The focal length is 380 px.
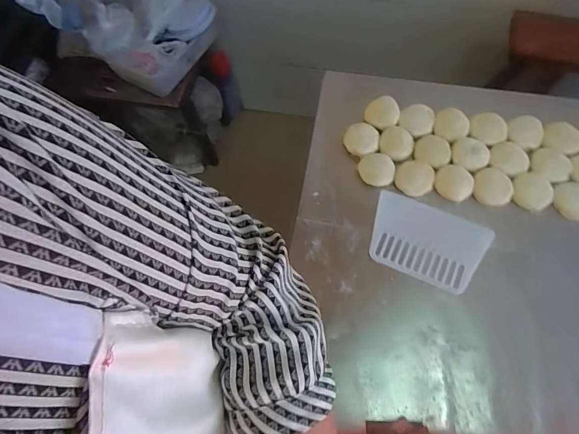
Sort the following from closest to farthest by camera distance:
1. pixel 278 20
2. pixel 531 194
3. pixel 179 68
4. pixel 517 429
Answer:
pixel 517 429, pixel 531 194, pixel 179 68, pixel 278 20

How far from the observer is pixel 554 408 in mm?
476

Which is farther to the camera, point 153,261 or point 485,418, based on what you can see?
point 485,418

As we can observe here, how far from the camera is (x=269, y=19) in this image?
1.350 m

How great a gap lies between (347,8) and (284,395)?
1.297 meters

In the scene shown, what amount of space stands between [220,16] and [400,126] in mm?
1011

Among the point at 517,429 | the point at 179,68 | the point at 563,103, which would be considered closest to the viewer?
the point at 517,429

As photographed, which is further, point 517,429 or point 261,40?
point 261,40

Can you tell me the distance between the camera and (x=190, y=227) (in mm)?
243

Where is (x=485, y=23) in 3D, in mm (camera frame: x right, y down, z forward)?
(631, -620, 1225)

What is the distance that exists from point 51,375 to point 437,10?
4.446 feet

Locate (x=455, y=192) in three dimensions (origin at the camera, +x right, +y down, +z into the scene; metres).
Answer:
(0.249, -0.038, 0.574)

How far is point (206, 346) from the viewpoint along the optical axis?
0.905 feet

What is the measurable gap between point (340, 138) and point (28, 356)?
536 millimetres

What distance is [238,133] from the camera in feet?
5.418

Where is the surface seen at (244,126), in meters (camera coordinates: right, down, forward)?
(-0.196, -0.392, 1.667)

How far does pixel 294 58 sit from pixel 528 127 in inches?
42.07

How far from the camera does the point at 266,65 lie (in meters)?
1.530

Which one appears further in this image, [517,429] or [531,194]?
[531,194]

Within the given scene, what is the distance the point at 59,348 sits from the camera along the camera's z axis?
175 millimetres

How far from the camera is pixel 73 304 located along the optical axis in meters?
0.177

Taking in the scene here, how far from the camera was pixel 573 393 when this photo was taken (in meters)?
0.480

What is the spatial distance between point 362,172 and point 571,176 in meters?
0.308
